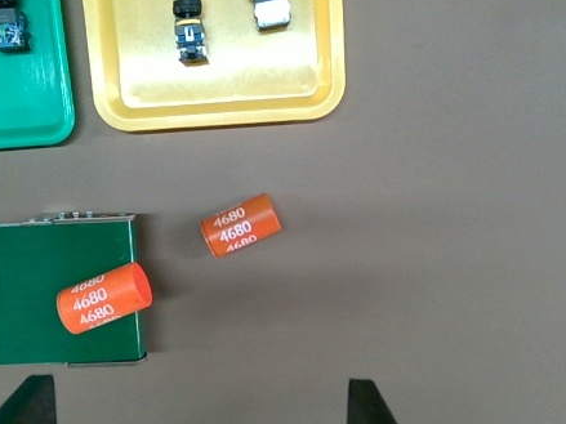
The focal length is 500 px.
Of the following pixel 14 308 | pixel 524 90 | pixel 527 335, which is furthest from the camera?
pixel 527 335

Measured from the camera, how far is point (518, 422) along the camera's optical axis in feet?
2.093

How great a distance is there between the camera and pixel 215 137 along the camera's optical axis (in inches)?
21.73

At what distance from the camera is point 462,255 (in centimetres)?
59.6

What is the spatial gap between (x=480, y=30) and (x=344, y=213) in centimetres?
24.5

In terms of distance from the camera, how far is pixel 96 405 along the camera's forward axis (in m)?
0.594

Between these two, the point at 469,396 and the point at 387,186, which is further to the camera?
the point at 469,396

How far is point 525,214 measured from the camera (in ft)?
1.948

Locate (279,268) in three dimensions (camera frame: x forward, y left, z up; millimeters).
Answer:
(583, 5, -66)

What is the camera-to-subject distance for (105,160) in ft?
1.794

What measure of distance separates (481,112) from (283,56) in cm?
22.9

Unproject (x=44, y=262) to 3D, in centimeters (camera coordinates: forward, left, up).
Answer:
(49.3, 24.5, -5.2)

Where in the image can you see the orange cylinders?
[105,299]

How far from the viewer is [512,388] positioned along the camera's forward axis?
63.0 cm

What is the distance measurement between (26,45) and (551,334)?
2.253 ft

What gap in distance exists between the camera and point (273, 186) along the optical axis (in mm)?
566

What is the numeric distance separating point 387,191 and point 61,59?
1.259ft

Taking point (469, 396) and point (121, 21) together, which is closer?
point (121, 21)
